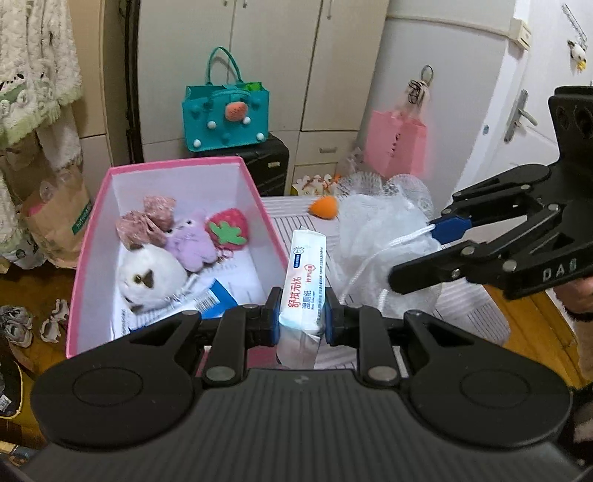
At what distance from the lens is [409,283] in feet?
0.46

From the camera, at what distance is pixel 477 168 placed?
840mm

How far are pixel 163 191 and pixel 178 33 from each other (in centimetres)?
74.6

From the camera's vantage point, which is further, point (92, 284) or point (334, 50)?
point (334, 50)

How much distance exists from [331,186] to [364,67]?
2.023ft

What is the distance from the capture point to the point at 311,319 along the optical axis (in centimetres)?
12.5

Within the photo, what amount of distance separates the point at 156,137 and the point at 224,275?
84.8cm

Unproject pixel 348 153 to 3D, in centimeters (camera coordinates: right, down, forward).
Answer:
(26.2, -40.3, 142.9)

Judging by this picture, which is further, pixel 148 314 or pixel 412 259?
pixel 148 314

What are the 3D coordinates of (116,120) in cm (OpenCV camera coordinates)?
(-81.3, -48.3, 96.7)

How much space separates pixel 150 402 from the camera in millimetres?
43

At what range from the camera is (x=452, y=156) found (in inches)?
34.09

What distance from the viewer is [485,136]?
756 millimetres

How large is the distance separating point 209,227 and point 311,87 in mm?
967

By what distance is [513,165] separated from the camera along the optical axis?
34.90 inches

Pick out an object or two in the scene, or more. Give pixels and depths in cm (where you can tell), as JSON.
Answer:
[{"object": "paper bag", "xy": [59, 223]}, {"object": "teal felt bag", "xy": [222, 115], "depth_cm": 83.6}, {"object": "pink box", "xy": [93, 223], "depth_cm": 24.4}, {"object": "strawberry plush", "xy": [228, 228], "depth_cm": 37.4}, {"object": "black suitcase", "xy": [267, 167], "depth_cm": 100.6}, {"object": "pink scrunchie", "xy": [145, 219], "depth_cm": 30.7}]

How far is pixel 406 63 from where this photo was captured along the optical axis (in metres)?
0.99

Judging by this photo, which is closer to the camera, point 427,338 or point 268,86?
point 427,338
